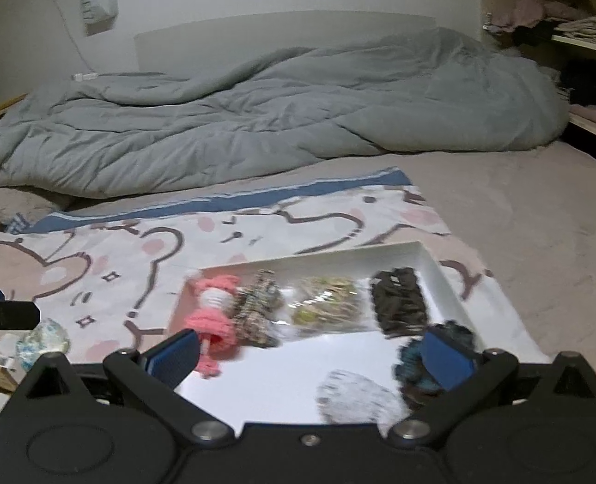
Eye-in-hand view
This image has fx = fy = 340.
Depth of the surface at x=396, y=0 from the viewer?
It's 106.9 centimetres away.
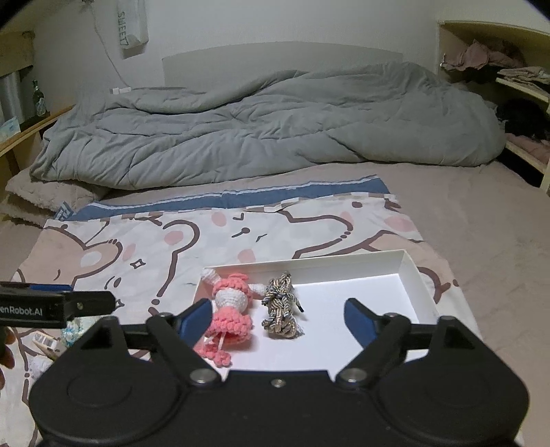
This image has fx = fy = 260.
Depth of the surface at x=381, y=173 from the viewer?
It's 69.0 centimetres away.
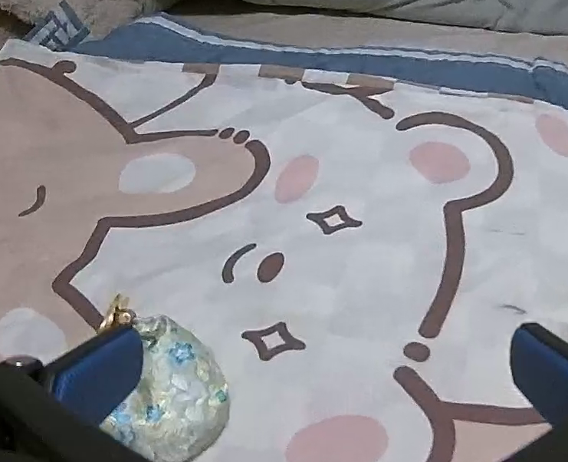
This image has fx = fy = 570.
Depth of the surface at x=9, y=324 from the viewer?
It's 36.1 centimetres away.
